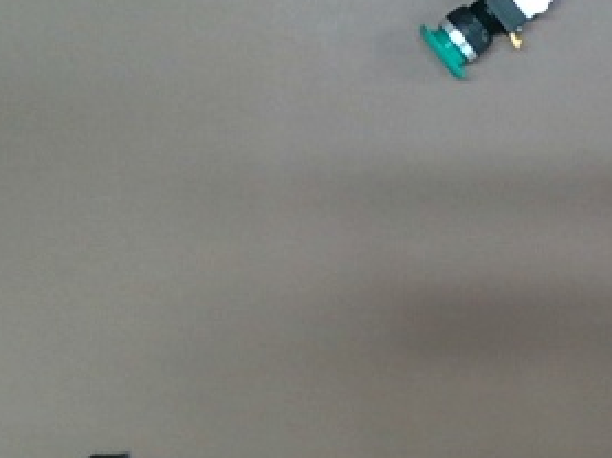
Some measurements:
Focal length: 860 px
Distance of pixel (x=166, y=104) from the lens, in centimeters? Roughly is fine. Approximately 54 centimeters
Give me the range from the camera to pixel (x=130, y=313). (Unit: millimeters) Approximately 576 millimeters
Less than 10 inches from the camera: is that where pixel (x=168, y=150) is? No
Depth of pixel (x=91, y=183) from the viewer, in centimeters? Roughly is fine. Approximately 56 centimeters
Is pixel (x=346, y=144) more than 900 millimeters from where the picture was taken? No
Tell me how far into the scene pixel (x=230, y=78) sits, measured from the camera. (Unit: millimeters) Approximately 526 millimeters
